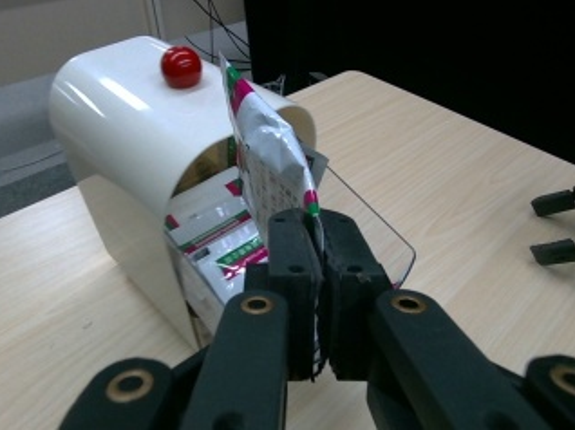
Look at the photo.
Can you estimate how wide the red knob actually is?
approx. 0.9 inches
